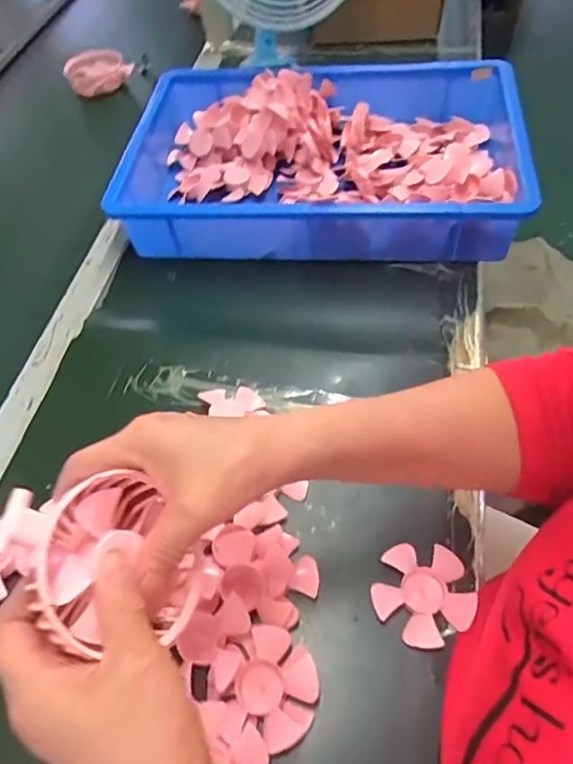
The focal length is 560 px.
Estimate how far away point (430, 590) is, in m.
0.405
